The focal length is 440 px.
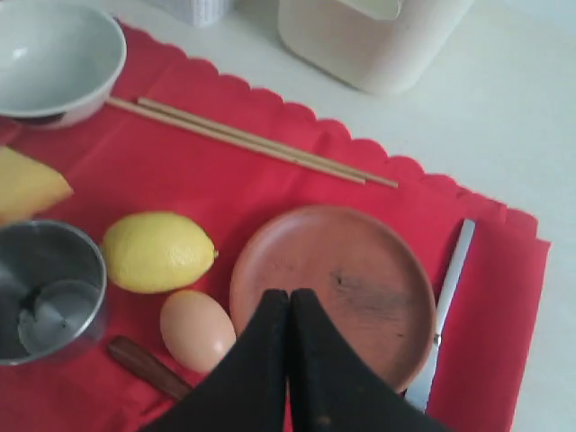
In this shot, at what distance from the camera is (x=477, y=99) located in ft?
1.517

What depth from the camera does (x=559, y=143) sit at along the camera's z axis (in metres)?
0.450

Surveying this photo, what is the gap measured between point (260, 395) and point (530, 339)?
0.321m

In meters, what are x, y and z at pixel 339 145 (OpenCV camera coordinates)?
(0.049, -0.048, 0.400)

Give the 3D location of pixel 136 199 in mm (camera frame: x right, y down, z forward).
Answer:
(-116, 1, 346)

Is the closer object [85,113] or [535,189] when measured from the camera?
[85,113]

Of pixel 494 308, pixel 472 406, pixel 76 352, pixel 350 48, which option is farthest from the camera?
pixel 350 48

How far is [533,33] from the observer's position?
0.530 m

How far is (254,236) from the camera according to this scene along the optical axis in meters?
0.330

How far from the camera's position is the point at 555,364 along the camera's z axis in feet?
1.114

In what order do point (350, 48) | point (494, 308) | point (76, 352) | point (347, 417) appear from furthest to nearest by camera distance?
point (350, 48) > point (494, 308) > point (76, 352) > point (347, 417)

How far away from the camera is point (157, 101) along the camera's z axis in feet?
1.284

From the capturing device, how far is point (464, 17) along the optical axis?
0.524 metres

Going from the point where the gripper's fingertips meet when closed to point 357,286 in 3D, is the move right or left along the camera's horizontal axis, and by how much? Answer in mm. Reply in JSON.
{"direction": "right", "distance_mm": 53}

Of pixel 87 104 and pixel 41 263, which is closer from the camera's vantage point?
pixel 41 263

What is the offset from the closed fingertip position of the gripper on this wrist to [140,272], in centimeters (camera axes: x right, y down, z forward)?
(-9.3, 1.3, 16.1)

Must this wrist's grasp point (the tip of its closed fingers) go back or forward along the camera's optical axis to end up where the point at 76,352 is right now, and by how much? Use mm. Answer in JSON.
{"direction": "forward", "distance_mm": 145}

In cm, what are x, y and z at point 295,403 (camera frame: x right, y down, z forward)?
(0.2, 4.6, 9.9)

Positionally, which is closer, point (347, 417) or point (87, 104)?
point (347, 417)

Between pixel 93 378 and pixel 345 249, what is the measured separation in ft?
0.636

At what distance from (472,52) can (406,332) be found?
1.094ft

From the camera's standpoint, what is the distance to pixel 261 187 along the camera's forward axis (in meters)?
0.368

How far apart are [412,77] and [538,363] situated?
0.265 meters

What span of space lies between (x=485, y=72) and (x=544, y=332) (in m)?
0.276

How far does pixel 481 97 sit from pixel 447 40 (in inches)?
3.30

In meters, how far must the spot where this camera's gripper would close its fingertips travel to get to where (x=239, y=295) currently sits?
0.197

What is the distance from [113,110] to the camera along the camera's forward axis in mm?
380
